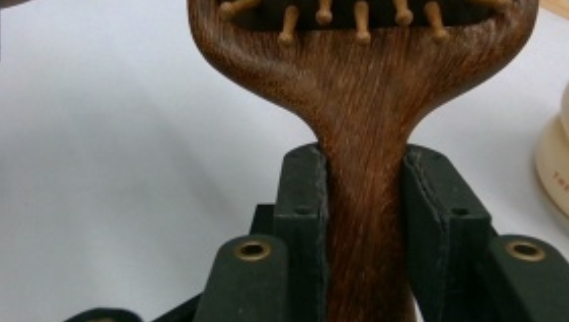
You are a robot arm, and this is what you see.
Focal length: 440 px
depth to the surface at (136, 165) (inches) = 10
distance from the surface at (205, 9) to the surface at (55, 171) (inches) = 7
Euclidean distance the surface at (173, 17) to the surface at (136, 165) (inches) = 7
the surface at (213, 108) depth value (inches) = 11
more distant: the surface at (55, 171) or the surface at (282, 61) = surface at (55, 171)
